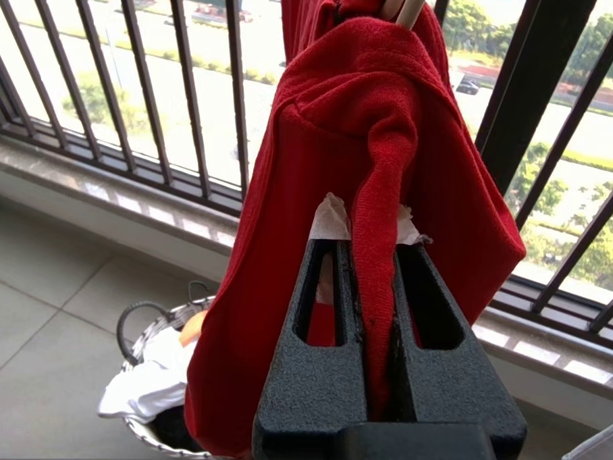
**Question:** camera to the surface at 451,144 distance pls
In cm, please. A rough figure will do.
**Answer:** About 13 centimetres.

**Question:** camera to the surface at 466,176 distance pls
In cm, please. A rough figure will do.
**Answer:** About 14 centimetres.

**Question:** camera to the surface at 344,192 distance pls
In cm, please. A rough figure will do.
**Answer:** About 14 centimetres.

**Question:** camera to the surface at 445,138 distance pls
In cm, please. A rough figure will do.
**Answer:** About 13 centimetres.

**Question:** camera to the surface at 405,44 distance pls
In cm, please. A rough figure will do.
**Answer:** About 14 centimetres.

